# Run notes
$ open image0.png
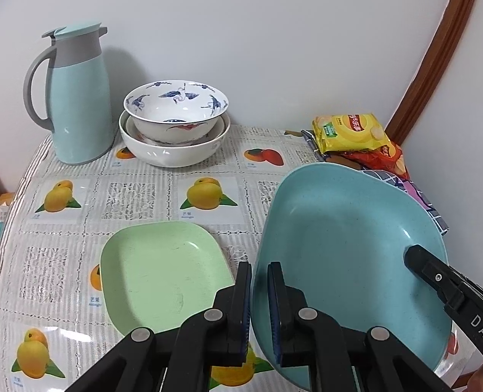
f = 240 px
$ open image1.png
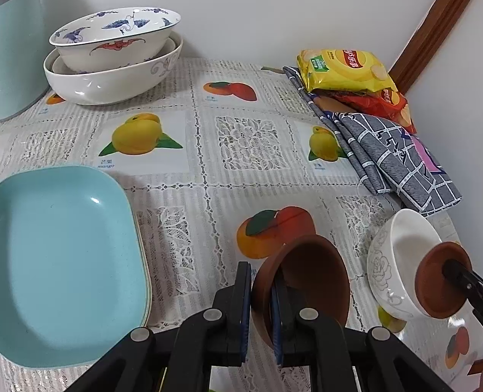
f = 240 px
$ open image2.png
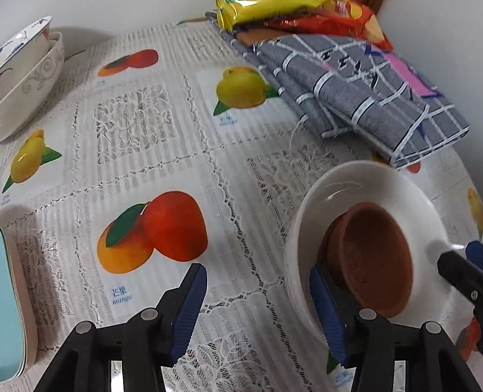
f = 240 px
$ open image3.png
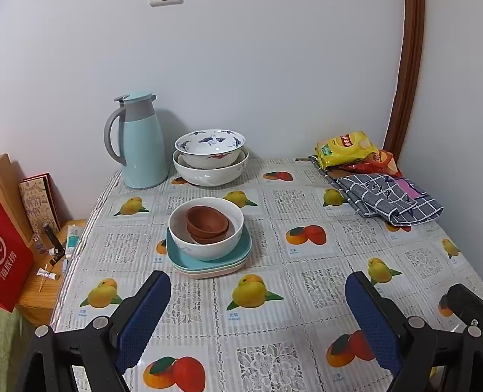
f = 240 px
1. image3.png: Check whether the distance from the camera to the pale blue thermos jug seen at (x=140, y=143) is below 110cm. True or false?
True.
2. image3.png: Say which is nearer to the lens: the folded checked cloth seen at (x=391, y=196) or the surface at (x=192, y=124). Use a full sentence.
Between the surface at (x=192, y=124) and the folded checked cloth seen at (x=391, y=196), the nearer to the camera turns out to be the folded checked cloth seen at (x=391, y=196).
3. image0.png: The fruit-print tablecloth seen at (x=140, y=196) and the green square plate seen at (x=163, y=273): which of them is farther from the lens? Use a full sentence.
From the camera's viewpoint, the farther of the fruit-print tablecloth seen at (x=140, y=196) and the green square plate seen at (x=163, y=273) is the fruit-print tablecloth.
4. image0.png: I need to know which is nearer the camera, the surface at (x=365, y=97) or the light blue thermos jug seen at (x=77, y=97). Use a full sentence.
In the comparison between the surface at (x=365, y=97) and the light blue thermos jug seen at (x=77, y=97), the closer to the camera is the light blue thermos jug seen at (x=77, y=97).
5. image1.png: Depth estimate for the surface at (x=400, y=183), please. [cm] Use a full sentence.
The surface at (x=400, y=183) is at a depth of 24.8cm.
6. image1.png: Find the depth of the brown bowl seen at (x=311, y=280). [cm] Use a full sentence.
Relative to the camera, the brown bowl seen at (x=311, y=280) sits at a depth of 13.5cm.
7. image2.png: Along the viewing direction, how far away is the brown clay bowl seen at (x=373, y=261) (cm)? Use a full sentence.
The camera sees the brown clay bowl seen at (x=373, y=261) at a depth of 12.5cm.
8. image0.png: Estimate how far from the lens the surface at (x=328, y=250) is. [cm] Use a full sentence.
Along the camera's viewing axis, the surface at (x=328, y=250) is 14.8cm out.
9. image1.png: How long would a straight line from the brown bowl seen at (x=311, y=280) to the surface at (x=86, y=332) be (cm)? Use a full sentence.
The brown bowl seen at (x=311, y=280) and the surface at (x=86, y=332) sit about 16.4cm from each other.
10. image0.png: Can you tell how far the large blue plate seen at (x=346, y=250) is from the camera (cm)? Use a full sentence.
From the lens, the large blue plate seen at (x=346, y=250) is about 15.1cm away.
